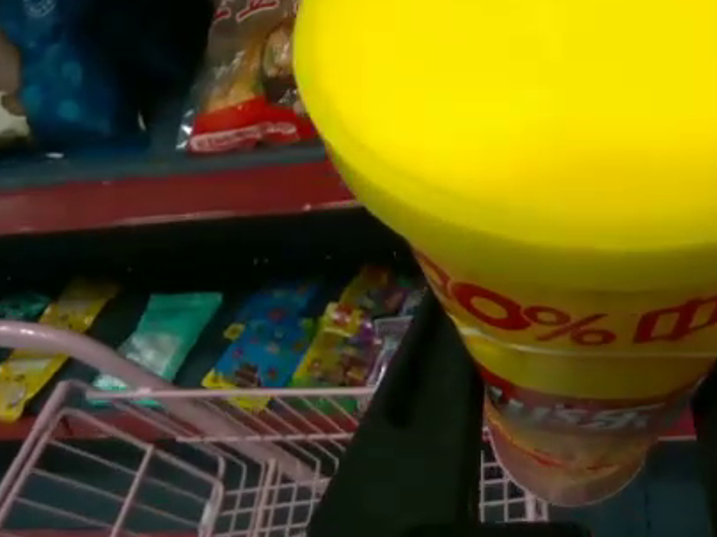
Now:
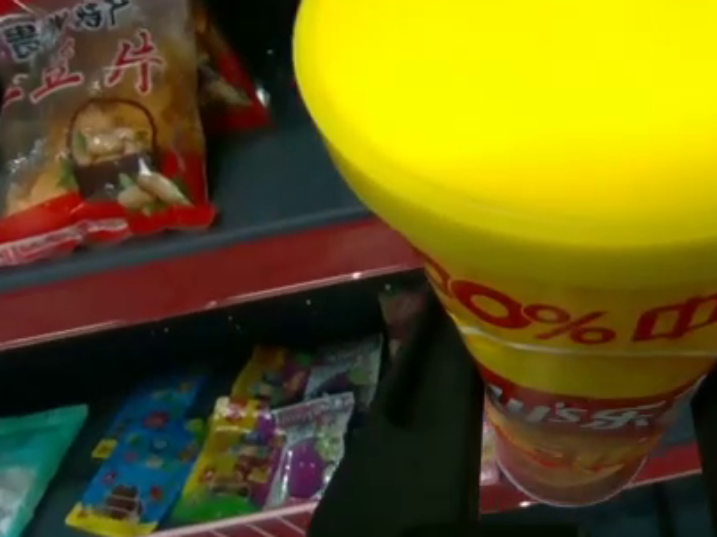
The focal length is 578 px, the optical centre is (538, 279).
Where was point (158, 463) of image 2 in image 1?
[276, 349]
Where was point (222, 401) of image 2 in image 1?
[332, 306]
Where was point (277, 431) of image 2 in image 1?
[375, 340]
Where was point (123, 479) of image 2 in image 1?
[247, 357]
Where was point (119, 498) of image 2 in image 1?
[244, 372]
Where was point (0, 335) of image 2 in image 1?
[195, 206]
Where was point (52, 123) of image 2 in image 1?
[250, 39]
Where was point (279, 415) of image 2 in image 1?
[379, 325]
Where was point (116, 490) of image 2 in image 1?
[242, 364]
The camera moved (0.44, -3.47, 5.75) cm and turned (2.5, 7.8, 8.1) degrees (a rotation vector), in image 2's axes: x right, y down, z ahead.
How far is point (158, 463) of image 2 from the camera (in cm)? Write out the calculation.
Same point in image 1: (276, 349)
Lens distortion: small
Without the rotation = (276, 349) rotated by (-2.5, -7.8, -8.1) degrees = (188, 426)
Disparity in y = 426 - 463 = -37 px
Pixels from centre = 426 - 279 = 147 px
Depth = (focal length * move down - pixels from centre * move ahead) / disparity = (578 * (-3.47) - 147 * 5.75) / (-37) = (-2005.66 - 845.25) / (-37) = -2850.91 / (-37) = 77.1 cm
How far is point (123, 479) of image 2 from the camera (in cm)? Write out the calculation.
Same point in image 1: (247, 357)
Lens distortion: small
Without the rotation = (247, 357) rotated by (-2.5, -7.8, -8.1) degrees = (155, 440)
Disparity in y = 440 - 479 = -39 px
Pixels from centre = 440 - 279 = 161 px
Depth = (focal length * move down - pixels from centre * move ahead) / disparity = (578 * (-3.47) - 161 * 5.75) / (-39) = (-2005.66 - 925.75) / (-39) = -2931.41 / (-39) = 75.2 cm
